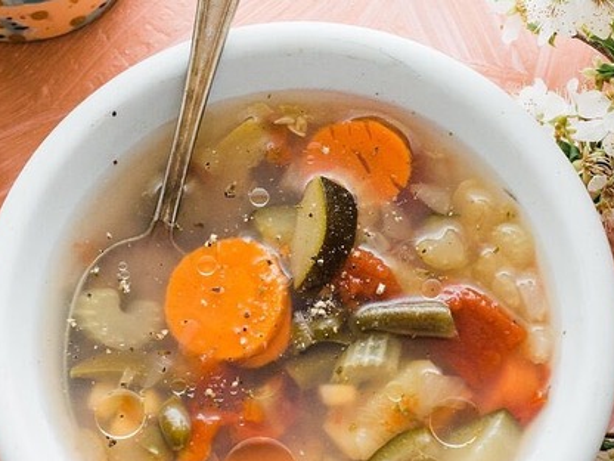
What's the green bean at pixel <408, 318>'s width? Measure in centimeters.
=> 1.1 cm
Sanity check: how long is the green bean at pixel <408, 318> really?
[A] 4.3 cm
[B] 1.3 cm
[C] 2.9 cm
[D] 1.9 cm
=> C
